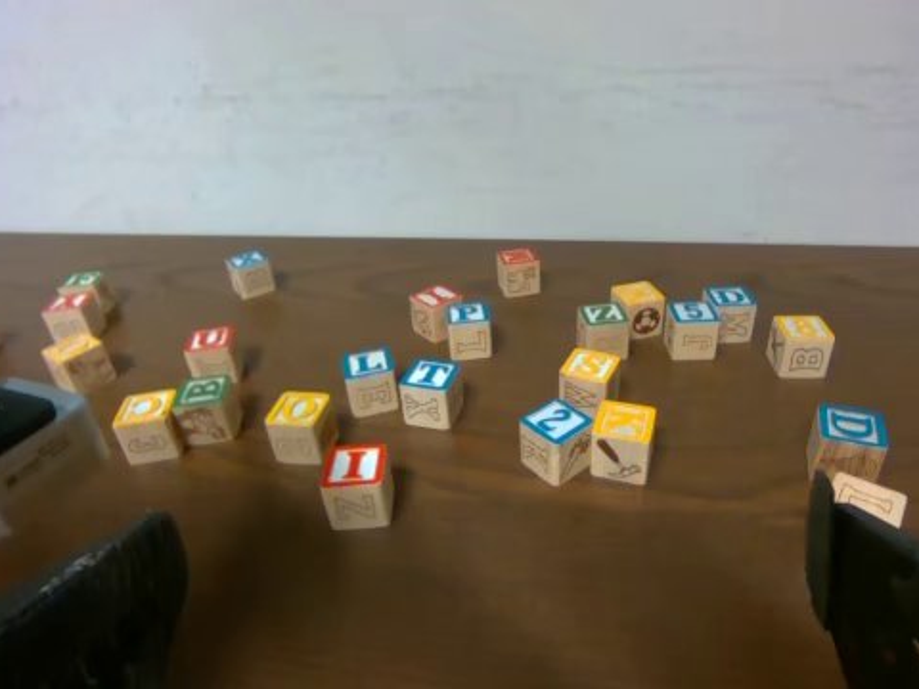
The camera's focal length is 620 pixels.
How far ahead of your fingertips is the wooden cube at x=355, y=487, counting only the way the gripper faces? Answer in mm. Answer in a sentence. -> Ignoring sideways offset, the wooden cube at x=355, y=487 is ahead of the fingertips along the gripper's pointing direction by 171 mm.
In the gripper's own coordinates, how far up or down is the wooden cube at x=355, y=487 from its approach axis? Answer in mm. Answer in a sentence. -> The TCP, moving up or down in the gripper's own frame to center on the wooden cube at x=355, y=487, needs to go 117 mm down.
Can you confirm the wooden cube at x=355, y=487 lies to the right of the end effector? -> No.
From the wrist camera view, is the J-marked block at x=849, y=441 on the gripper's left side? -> No.
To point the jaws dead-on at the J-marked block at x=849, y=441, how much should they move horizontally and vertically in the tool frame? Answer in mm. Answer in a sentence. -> Aligning the claw with the J-marked block at x=849, y=441 in the tool frame takes 182 mm right and 106 mm down.
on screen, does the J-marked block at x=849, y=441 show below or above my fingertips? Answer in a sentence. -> The J-marked block at x=849, y=441 appears above the fingertips in the image.
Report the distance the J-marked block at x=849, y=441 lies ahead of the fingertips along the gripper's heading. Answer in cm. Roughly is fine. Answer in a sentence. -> The axial distance from the jaws to the J-marked block at x=849, y=441 is 20 cm.
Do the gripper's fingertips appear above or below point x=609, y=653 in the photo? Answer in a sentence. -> The gripper's fingertips appear above point x=609, y=653 in the photo.
